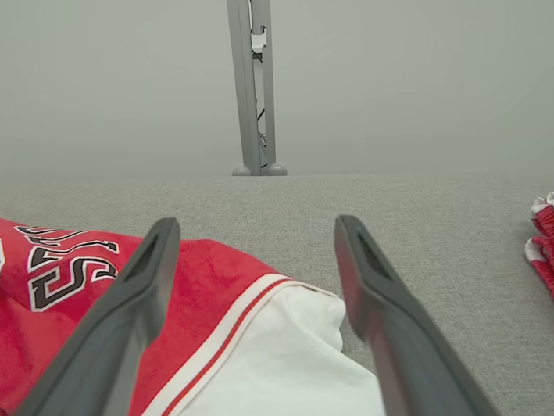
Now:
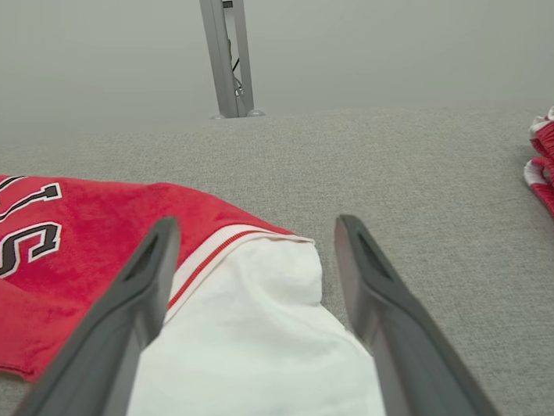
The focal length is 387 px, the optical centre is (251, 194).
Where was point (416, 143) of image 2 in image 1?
[428, 214]
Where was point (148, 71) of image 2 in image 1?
[180, 124]
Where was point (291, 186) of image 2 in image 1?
[314, 248]
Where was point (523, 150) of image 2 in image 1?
[526, 226]
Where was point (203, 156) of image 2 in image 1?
[234, 213]
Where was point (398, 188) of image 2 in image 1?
[411, 257]
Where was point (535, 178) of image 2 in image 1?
[535, 255]
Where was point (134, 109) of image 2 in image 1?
[164, 157]
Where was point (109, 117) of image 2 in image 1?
[141, 163]
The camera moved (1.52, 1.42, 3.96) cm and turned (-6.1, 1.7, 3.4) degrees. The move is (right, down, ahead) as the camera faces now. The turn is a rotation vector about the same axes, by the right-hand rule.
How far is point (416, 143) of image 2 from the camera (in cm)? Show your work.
In image 1: (428, 214)
Lens distortion: small
With the camera's turn undone = (428, 214) rotated by (6.1, -1.7, -3.4) degrees = (414, 163)
Disparity in y = 163 - 143 = 20 px
Pixels from centre = 163 - 194 = -31 px
Depth = (focal length * move down - pixels from centre * move ahead) / disparity = (387 * 1.42 - (-31) * 3.96) / 20 = (549.54 - (-122.76)) / 20 = 672.3 / 20 = 33.6 cm
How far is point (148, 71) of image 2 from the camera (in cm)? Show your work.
In image 1: (180, 124)
Lens distortion: small
With the camera's turn undone = (180, 124) rotated by (6.1, -1.7, -3.4) degrees = (161, 85)
Disparity in y = 85 - 71 = 14 px
Pixels from centre = 85 - 194 = -109 px
Depth = (focal length * move down - pixels from centre * move ahead) / disparity = (387 * 1.42 - (-109) * 3.96) / 14 = (549.54 - (-431.64)) / 14 = 981.18 / 14 = 70.1 cm
